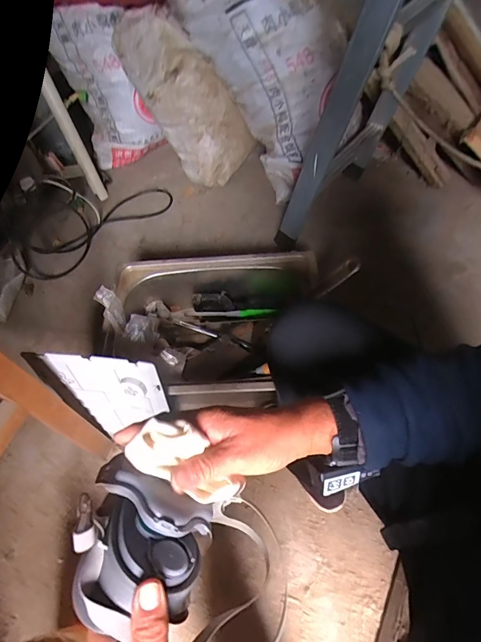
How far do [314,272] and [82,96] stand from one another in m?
1.12

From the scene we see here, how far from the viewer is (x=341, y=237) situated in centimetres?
117.2

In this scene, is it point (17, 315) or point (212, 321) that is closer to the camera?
point (212, 321)

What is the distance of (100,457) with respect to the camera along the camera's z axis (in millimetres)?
876

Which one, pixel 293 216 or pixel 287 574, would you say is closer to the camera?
pixel 287 574

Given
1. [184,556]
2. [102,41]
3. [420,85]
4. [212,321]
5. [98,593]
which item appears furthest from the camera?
[102,41]

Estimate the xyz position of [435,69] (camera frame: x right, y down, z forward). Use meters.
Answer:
(0.571, -0.733, 1.076)

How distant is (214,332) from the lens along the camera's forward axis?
988 mm

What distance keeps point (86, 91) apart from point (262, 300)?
3.407 ft

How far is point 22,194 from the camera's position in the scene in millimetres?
1271

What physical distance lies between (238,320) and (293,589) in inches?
22.83

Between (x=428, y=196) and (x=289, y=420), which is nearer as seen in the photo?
(x=289, y=420)

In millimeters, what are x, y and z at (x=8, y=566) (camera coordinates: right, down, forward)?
(-481, 509, 775)

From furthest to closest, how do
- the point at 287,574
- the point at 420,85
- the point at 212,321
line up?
the point at 420,85 → the point at 212,321 → the point at 287,574

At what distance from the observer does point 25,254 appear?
1.22 meters

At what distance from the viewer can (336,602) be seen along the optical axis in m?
0.68

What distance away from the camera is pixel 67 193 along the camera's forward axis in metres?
1.27

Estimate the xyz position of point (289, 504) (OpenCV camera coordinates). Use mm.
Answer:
(103, 385, 781)

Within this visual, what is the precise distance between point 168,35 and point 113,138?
0.47m

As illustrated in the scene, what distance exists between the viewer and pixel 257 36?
3.273ft

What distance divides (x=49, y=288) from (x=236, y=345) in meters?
0.68

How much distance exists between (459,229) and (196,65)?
3.154ft

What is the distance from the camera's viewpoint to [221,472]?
31.0 cm
